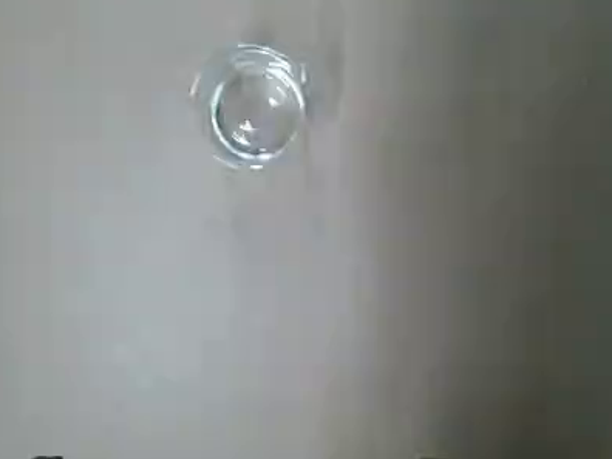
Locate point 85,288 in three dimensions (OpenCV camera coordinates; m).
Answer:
(-0.226, 0.060, 0.601)

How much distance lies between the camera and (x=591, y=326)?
61.6 centimetres

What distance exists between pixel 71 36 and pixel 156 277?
24.2 cm

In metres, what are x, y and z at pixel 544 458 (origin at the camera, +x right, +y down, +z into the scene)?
(0.257, 0.247, 0.638)

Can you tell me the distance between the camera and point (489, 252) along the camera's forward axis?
23.72 inches

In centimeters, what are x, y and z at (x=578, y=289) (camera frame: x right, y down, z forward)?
(27.3, 6.1, 61.0)

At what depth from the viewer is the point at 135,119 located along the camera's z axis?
0.576 m

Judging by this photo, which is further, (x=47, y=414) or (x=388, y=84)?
(x=47, y=414)

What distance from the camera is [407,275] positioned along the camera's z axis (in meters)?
0.605

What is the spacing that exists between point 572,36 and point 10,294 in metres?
0.602

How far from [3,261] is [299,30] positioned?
372 mm

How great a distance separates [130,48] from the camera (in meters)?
0.566

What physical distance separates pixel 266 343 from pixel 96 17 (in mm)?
354

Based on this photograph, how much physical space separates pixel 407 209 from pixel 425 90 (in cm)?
11.3

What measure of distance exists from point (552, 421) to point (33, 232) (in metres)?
0.573

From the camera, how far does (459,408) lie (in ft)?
2.060

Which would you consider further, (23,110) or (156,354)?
(156,354)

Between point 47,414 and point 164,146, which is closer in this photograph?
point 164,146

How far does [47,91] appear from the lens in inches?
22.47

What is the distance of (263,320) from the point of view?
23.97 inches

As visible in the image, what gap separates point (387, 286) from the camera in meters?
0.606
